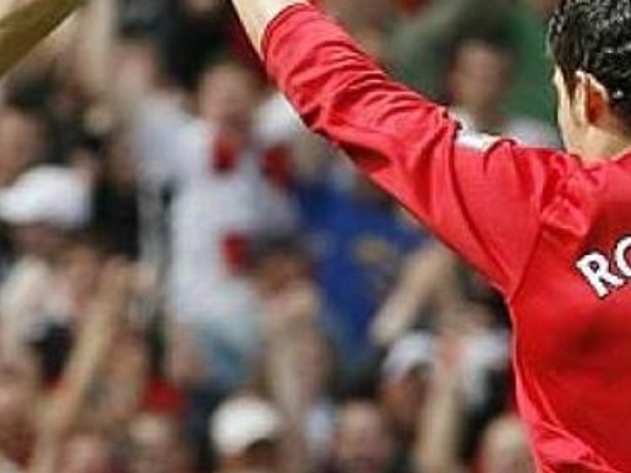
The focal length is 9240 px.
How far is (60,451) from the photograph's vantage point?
35300 mm

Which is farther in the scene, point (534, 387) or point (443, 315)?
point (443, 315)

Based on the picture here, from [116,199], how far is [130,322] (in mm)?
1089

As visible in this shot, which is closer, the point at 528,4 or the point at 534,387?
the point at 534,387

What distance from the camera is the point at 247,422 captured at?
35249mm

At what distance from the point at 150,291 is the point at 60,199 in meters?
0.54

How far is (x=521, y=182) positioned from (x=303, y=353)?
18.1m

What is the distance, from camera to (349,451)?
35193mm

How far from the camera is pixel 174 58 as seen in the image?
3940 centimetres

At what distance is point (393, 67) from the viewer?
39.3m

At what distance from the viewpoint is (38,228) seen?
37.2 m

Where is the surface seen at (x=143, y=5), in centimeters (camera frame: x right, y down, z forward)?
(-74, -99, 3978)

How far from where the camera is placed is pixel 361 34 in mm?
39167

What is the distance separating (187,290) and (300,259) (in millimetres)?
471

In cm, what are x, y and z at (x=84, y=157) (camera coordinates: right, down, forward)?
(-95, -32, 3787)

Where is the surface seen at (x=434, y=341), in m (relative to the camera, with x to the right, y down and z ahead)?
(0.47, 0.41, 36.61)

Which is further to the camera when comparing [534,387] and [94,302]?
[94,302]

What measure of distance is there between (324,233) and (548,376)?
19.7 metres

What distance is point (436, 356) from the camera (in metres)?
36.4

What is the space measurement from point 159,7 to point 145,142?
1.41 m

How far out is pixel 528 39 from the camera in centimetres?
3962
